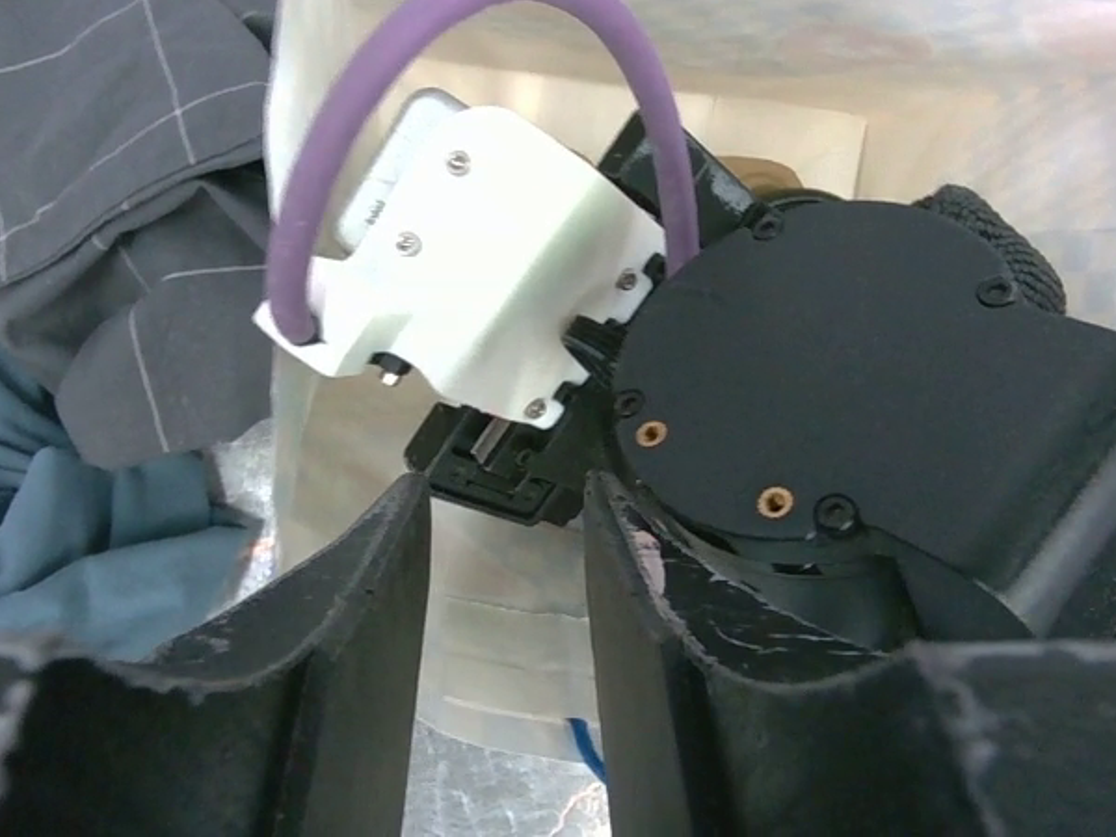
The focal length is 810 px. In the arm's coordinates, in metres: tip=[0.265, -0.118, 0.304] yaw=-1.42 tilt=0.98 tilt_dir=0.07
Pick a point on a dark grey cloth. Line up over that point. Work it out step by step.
Dark grey cloth: pixel (77, 60)
Spot straight below the gripper: (476, 485)
Gap right in the picture ≈ -0.175 m
Gap up in the picture ≈ 0.195 m
Picture right, in the arm's axes = (cos(yaw), sin(yaw)) = (cos(-1.42), sin(-1.42)) = (0.150, -0.989)
Picture up, in the arm's axes = (-sin(yaw), cos(yaw)) = (0.989, 0.150)
Move = gap right × picture right + gap up × picture up = -0.175 × (0.150, -0.989) + 0.195 × (0.989, 0.150) = (0.167, 0.202) m
Goal = tip + move = (0.265, -0.118) + (0.167, 0.202) = (0.432, 0.084) m
Length of the move = √(0.167² + 0.202²) = 0.262 m
Lined up to begin with (within 0.02 m)? 0.262 ≥ 0.02, so no
